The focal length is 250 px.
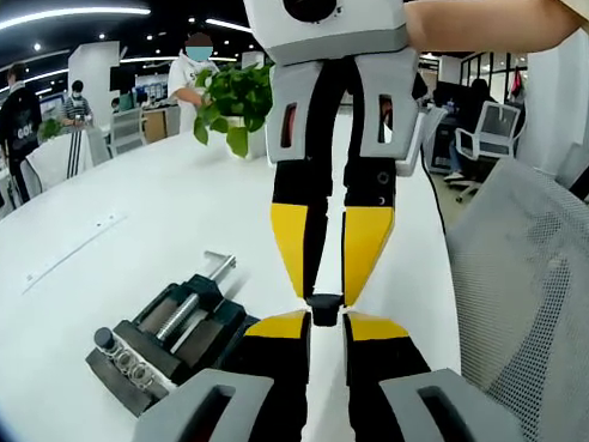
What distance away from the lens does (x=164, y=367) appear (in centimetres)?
14.7

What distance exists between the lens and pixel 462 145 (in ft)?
6.39

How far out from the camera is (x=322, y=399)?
0.545 feet

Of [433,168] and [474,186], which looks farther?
[433,168]

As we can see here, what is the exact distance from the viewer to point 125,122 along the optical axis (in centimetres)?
239.1

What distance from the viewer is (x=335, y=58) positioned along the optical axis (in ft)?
0.37

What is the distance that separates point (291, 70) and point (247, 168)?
0.56m

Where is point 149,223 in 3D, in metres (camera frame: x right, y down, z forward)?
(-0.272, 0.009, 0.416)

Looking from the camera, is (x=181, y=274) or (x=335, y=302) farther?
(x=181, y=274)

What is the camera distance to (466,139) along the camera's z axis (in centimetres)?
186.5

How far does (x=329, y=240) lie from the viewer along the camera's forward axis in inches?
14.39

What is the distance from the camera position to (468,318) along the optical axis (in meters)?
0.22

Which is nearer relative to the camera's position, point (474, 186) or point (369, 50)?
point (369, 50)

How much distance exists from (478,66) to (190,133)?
17.091ft

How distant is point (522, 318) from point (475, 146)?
2157 millimetres

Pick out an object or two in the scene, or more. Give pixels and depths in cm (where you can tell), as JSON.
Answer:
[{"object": "grey mesh chair", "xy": [552, 285]}, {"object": "dark rubber stopper", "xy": [325, 308], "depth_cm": 11.3}]

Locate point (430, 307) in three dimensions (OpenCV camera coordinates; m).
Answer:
(0.147, 0.098, 0.239)

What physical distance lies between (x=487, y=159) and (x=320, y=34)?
2.51 m
